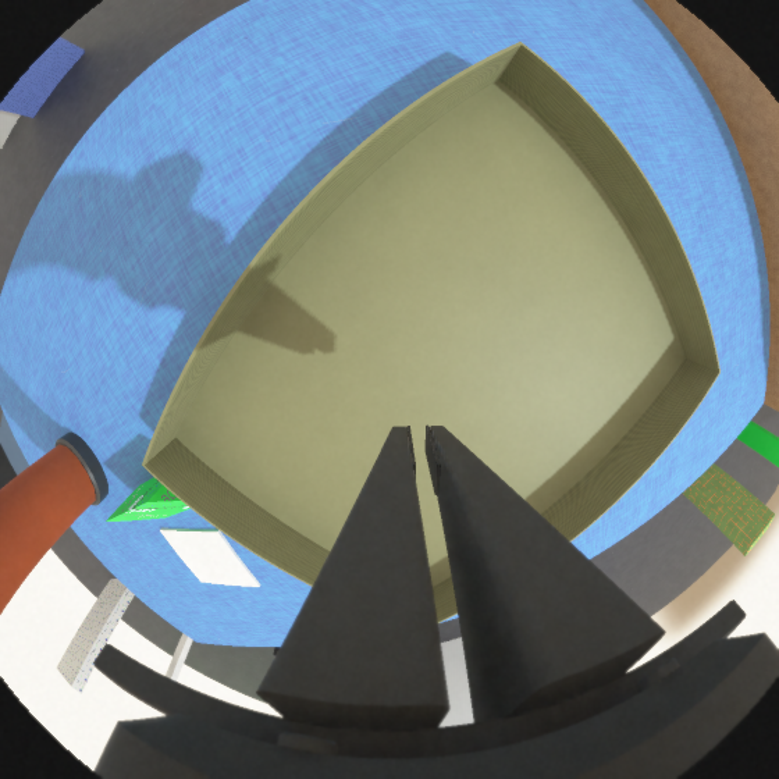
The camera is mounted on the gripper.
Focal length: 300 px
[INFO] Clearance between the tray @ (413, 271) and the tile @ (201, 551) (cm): 6
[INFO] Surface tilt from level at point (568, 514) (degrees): 90
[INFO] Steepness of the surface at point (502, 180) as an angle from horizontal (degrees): 0
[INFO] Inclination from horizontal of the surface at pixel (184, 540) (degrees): 0
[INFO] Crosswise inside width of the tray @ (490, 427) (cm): 28
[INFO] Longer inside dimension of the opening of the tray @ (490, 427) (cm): 36
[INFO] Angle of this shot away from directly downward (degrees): 20
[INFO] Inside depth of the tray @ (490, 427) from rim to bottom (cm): 4
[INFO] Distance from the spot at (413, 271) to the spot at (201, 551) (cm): 33
